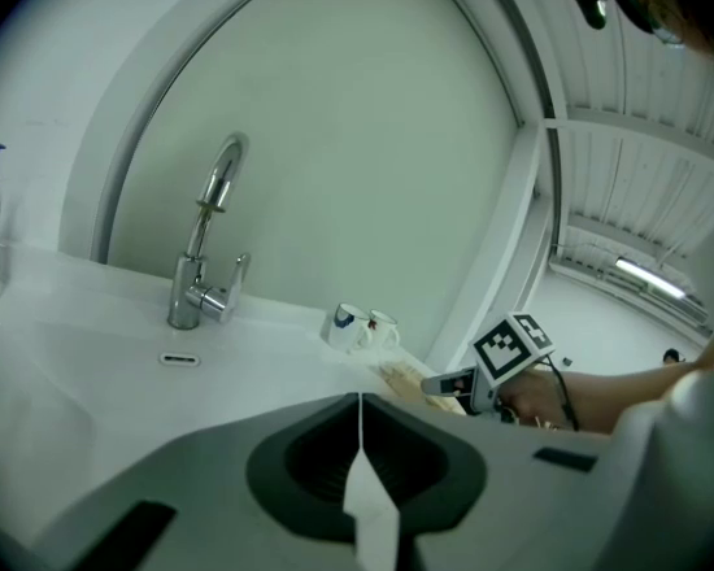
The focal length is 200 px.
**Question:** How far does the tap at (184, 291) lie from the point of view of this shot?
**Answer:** 21.9 centimeters

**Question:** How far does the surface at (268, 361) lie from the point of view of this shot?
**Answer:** 29.3 centimeters

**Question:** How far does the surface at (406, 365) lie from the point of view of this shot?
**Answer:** 43.3 centimeters

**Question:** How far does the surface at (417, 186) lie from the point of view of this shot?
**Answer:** 68.1 centimeters

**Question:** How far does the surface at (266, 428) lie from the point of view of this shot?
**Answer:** 5.9 centimeters

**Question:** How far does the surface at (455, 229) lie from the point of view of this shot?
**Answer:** 92.0 centimeters

